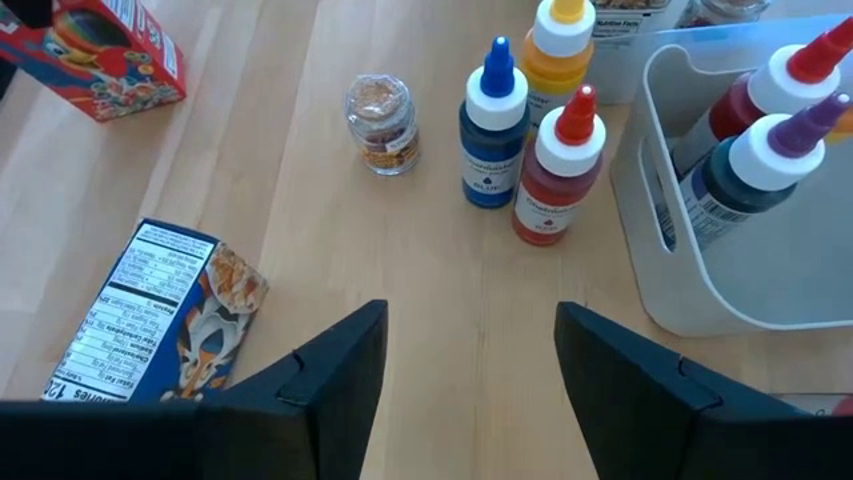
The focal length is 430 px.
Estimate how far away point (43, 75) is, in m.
0.277
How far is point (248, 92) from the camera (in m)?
0.321
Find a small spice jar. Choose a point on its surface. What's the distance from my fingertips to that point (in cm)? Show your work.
Where the fingertips would meet: at (470, 319), depth: about 11.0 cm
Small spice jar: at (383, 123), depth: about 24.0 cm
Forward = object depth - fingertip depth = 24.0 - 11.0 = 13.0 cm
Right of the fingertips: about -3.6 cm
Down from the fingertips: about -8.6 cm
Total distance = sqrt(forward^2 + right^2 + down^2) = sqrt(13.0^2 + (-3.6)^2 + (-8.6)^2) = 16.0 cm
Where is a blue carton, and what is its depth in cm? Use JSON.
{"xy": [147, 314], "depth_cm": 18.4}
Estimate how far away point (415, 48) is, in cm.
32.2
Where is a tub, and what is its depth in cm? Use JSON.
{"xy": [668, 254], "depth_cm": 19.9}
